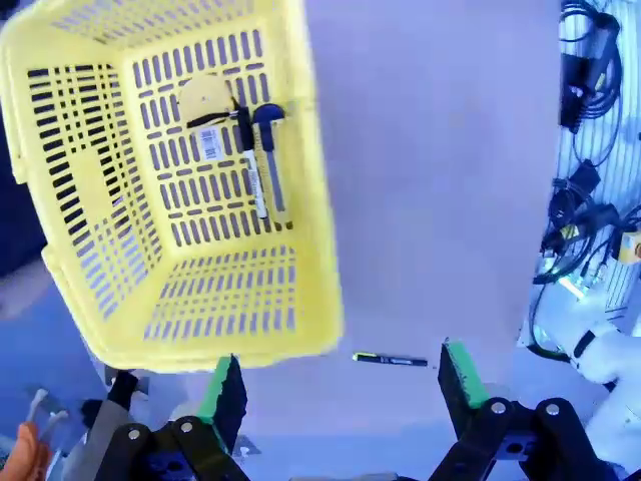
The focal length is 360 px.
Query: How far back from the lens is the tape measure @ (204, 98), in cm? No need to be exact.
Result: 37 centimetres.
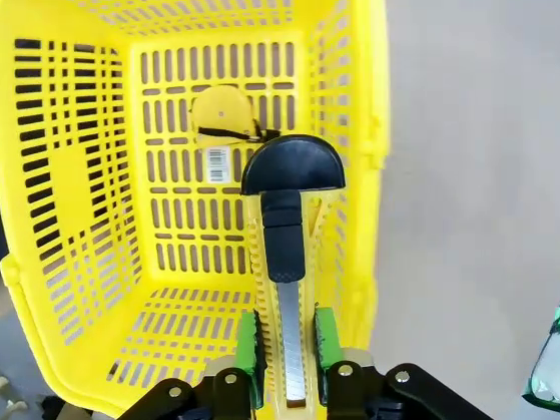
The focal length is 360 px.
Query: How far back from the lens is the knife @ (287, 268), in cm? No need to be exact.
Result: 12 centimetres.
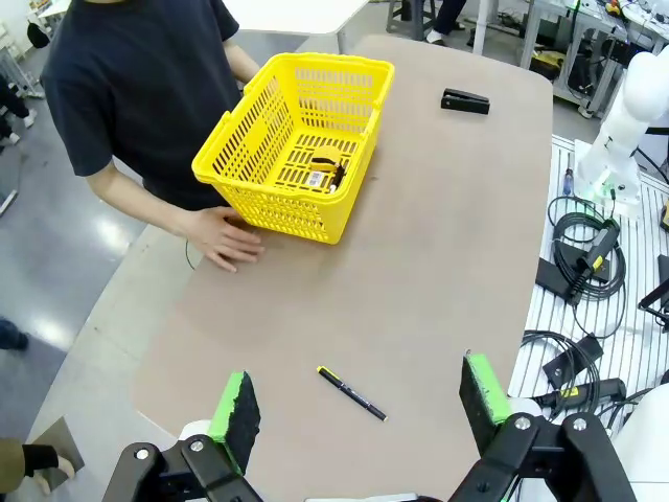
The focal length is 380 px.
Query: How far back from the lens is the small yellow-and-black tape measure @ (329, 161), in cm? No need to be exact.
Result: 77 centimetres.
